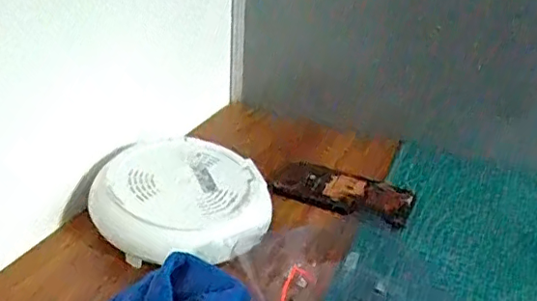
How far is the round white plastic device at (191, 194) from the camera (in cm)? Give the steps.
Edges: (87, 202), (271, 202)
Physical span ≈ 21.1 cm
Apparent span = 271 - 87 = 184 px
Focal length ≈ 560 px
Depth = focal length * physical span / apparent span = 560 * 21.1 / 184 = 64.2 cm
